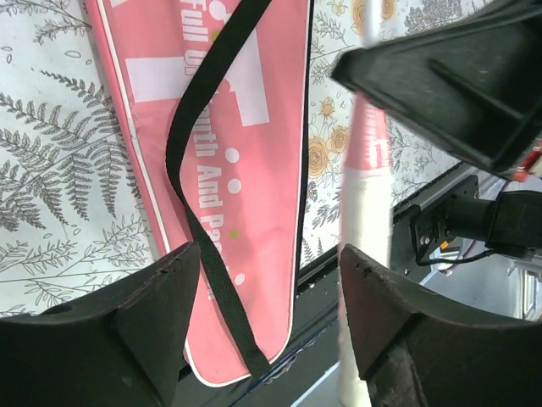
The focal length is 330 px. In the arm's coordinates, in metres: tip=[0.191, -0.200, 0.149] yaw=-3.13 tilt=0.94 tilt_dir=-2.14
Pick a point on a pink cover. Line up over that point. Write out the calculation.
Pink cover: pixel (241, 164)
Where the gripper would land: (173, 216)
Error right in the image ≈ 0.052 m
Error up in the image ≈ 0.037 m
Image right, in the arm's axes = (cos(yaw), sin(yaw)) = (cos(-3.13), sin(-3.13)) = (-1.000, -0.012)
Image up, in the arm's axes = (-sin(yaw), cos(yaw)) = (0.012, -1.000)
Move = error right · image right + error up · image up = 0.052 · (-1.000, -0.012) + 0.037 · (0.012, -1.000) = (-0.052, -0.038) m
New position = tip + move = (0.191, -0.200) + (-0.052, -0.038) = (0.139, -0.238) m
Length of the move = √((-0.052)² + (-0.038)²) = 0.064 m
Lined up before the move (within 0.02 m)? 0.064 ≥ 0.02, so no
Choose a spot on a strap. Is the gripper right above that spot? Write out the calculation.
Strap: pixel (247, 14)
Where the gripper would land: (173, 216)
Error right in the image ≈ 0.056 m
Error up in the image ≈ 0.150 m
Image right, in the arm's axes = (cos(yaw), sin(yaw)) = (cos(-3.13), sin(-3.13)) = (-1.000, -0.012)
Image up, in the arm's axes = (-sin(yaw), cos(yaw)) = (0.012, -1.000)
Move = error right · image right + error up · image up = 0.056 · (-1.000, -0.012) + 0.150 · (0.012, -1.000) = (-0.054, -0.151) m
New position = tip + move = (0.191, -0.200) + (-0.054, -0.151) = (0.137, -0.351) m
Length of the move = √((-0.054)² + (-0.151)²) = 0.160 m
Lined up (within 0.02 m)? 0.160 ≥ 0.02, so no
